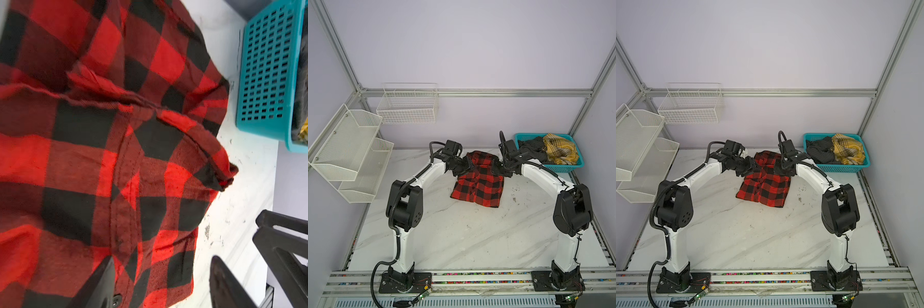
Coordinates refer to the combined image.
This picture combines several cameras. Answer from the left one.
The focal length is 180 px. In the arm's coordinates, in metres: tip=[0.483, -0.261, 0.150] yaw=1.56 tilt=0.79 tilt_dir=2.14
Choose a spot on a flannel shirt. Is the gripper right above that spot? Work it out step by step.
Flannel shirt: pixel (76, 158)
Where the gripper would land: (98, 219)
Offset right in the picture ~ -0.017 m
Offset up in the picture ~ 0.050 m
Picture right, in the arm's axes = (cos(yaw), sin(yaw)) = (cos(1.56), sin(1.56)) = (0.011, 1.000)
Picture up, in the arm's axes = (-sin(yaw), cos(yaw)) = (-1.000, 0.011)
Move = offset right * picture right + offset up * picture up = -0.017 * (0.011, 1.000) + 0.050 * (-1.000, 0.011) = (-0.050, -0.016) m
New position = tip + move = (0.483, -0.261) + (-0.050, -0.016) = (0.433, -0.277) m
Distance to move = sqrt((-0.050)**2 + (-0.016)**2) = 0.052 m
Lined up (within 0.02 m)? 0.052 >= 0.02, so no
